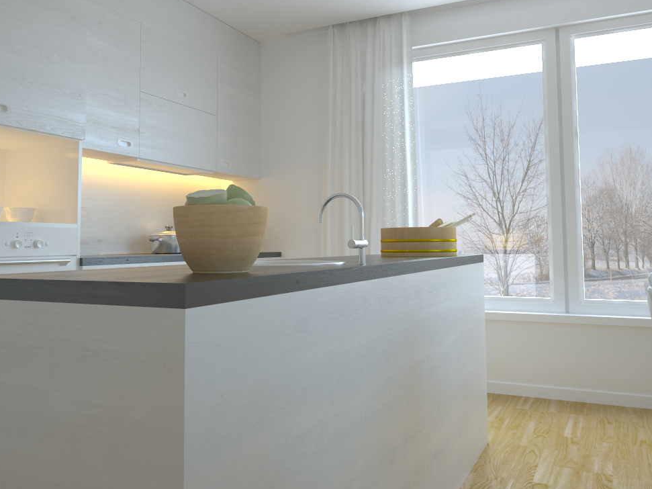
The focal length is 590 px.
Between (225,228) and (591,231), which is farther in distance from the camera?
(591,231)

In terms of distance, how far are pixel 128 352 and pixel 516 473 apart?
7.29 ft

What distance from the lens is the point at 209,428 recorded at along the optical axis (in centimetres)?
100

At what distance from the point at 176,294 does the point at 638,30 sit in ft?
12.8

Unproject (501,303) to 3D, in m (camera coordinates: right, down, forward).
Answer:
(1.20, 0.40, 4.13)

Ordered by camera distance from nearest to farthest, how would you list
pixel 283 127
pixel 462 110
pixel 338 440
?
pixel 338 440
pixel 462 110
pixel 283 127

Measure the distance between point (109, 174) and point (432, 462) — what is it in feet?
9.22

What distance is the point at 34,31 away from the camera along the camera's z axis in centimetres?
272

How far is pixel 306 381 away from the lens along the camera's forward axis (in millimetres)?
1307

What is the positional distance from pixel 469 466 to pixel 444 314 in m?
0.79

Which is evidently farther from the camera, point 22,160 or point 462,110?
point 462,110

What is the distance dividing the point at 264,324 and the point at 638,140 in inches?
137

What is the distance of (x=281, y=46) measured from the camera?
480 cm

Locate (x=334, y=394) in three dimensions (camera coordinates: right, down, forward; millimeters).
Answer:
(19, 353, 1433)

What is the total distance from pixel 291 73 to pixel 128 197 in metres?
1.66

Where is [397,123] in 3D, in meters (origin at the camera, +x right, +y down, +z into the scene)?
(0.52, -0.88, 4.31)

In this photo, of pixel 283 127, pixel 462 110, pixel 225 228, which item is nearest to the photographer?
pixel 225 228

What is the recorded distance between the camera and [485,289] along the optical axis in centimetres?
420

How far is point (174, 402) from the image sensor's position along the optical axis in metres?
0.95

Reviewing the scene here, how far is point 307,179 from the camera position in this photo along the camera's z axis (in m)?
4.70

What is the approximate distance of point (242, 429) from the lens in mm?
1085

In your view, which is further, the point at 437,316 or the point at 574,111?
the point at 574,111

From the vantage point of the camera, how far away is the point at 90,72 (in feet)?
10.8
